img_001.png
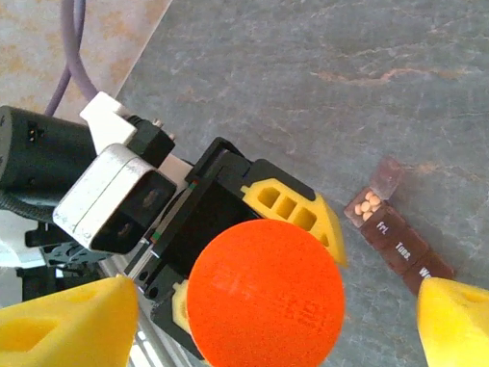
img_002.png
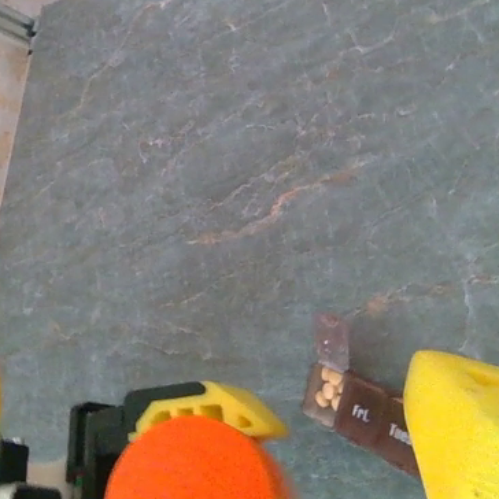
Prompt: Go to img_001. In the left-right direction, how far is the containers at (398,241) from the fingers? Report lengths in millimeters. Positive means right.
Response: +113

